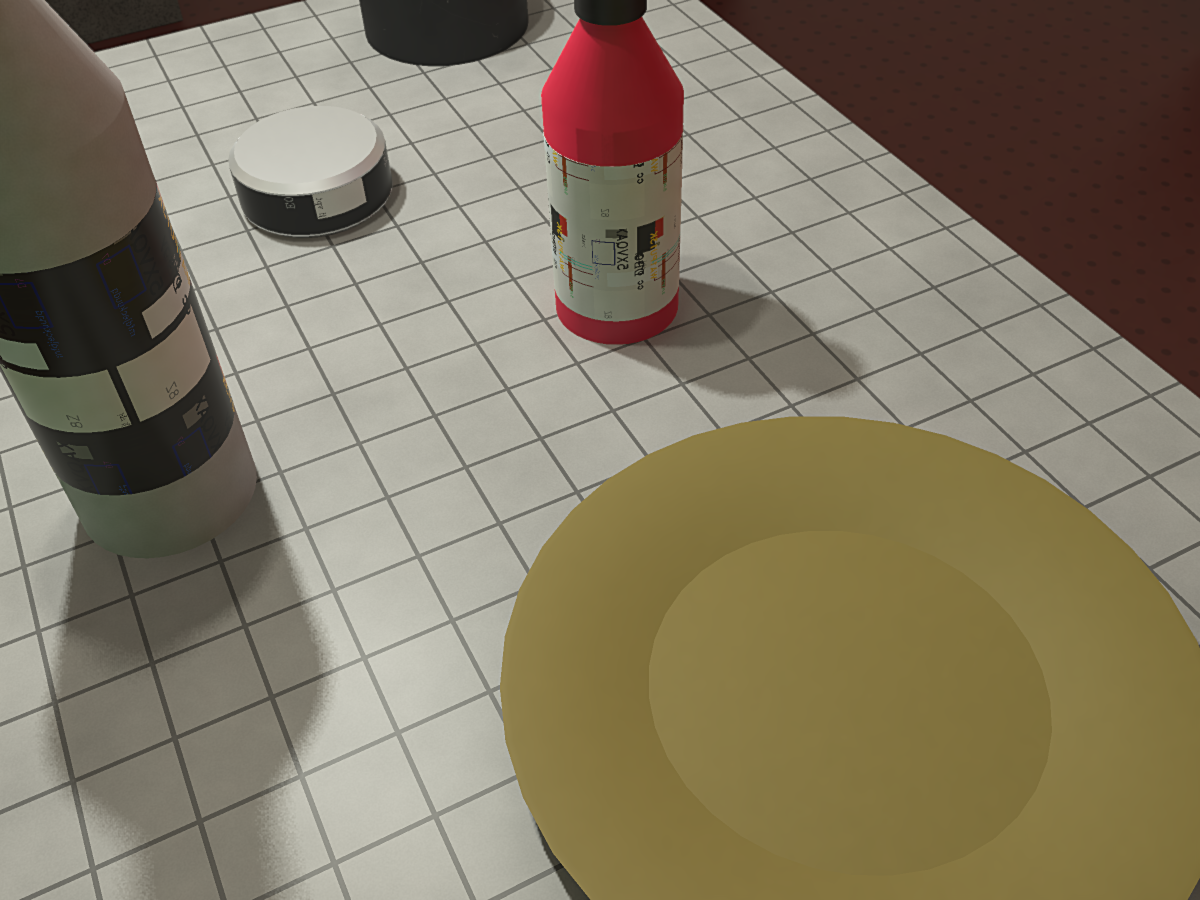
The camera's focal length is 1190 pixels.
Prompt: Is the distance from the camera to the plate @ column 851, row 680 smaller than the distance from the camera to the can @ column 311, row 171? Reply YES or NO.
Response: YES

Prompt: Tell me how far into the scene the spot at pixel column 974, row 774 sits, measured from the camera.
Response: 41.7cm

Prompt: what depth is the spot at pixel column 631, row 179 at
Response: 51.5cm

Prompt: How much extra distance from the camera does the spot at pixel column 993, row 12 have compared with the bottle @ column 614, row 176?
Response: 208.9cm

Prompt: For the log: distance between the plate @ column 851, row 680 and the can @ column 311, row 171?
Response: 38.7cm

